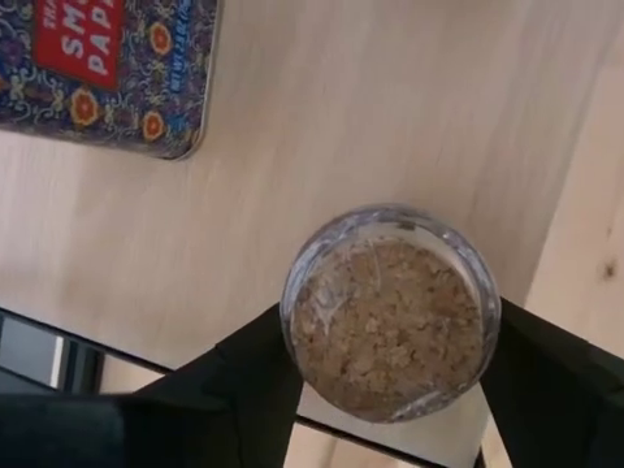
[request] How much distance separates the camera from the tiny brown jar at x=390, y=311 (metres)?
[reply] 0.073 m
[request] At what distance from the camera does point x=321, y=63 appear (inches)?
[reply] 4.9 in
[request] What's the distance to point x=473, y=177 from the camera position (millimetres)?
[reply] 114 mm
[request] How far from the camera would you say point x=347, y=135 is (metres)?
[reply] 0.123 m
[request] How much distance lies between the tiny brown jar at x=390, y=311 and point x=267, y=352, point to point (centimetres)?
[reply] 2.3 cm
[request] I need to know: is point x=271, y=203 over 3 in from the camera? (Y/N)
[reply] Y
